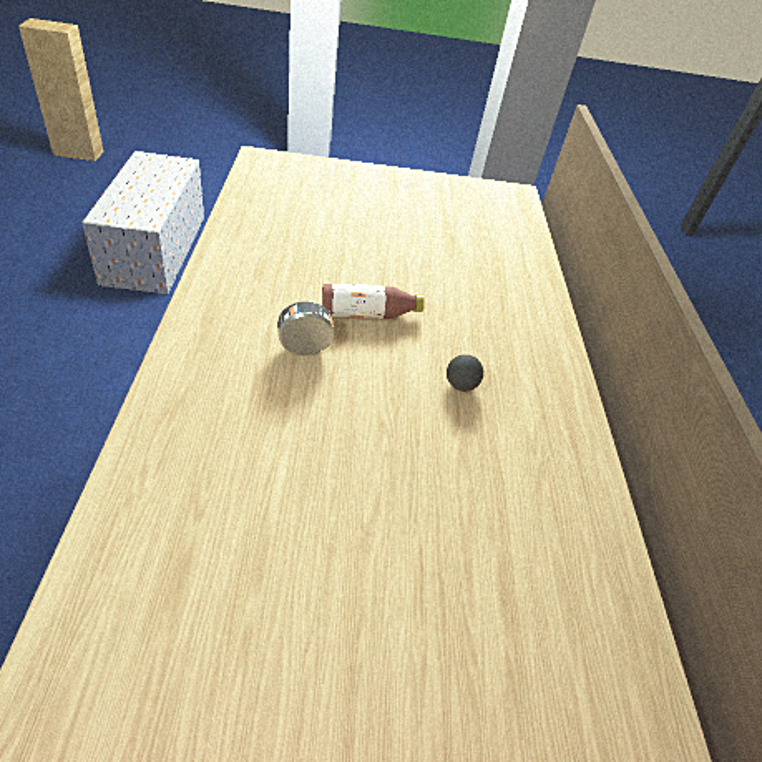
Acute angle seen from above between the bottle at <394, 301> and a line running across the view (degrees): 6
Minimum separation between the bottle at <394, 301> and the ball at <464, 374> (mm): 131
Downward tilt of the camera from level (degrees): 44
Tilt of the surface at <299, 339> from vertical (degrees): 0
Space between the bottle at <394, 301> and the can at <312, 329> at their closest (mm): 47
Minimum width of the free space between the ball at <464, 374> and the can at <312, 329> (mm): 180
